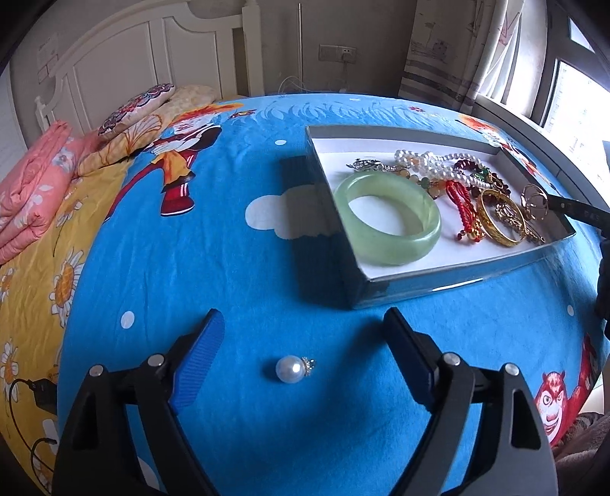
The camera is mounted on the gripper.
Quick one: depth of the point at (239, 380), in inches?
~4.0 inches.
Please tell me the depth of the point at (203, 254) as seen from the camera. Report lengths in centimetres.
~14.8 centimetres.
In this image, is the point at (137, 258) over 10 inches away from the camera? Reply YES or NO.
NO.
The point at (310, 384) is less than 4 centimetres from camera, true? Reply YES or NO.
NO.
